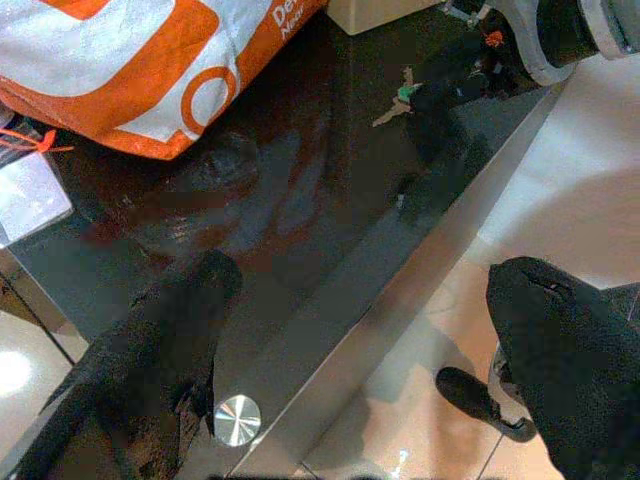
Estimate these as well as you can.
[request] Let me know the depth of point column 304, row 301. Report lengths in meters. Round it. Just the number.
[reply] 0.28
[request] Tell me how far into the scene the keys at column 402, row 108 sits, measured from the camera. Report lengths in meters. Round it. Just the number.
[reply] 0.35
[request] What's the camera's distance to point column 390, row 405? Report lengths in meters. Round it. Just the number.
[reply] 0.74
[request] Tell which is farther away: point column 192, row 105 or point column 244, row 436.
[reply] point column 192, row 105
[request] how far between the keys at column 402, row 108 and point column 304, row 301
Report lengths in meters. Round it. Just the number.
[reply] 0.19
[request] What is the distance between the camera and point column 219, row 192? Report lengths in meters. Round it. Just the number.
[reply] 0.32
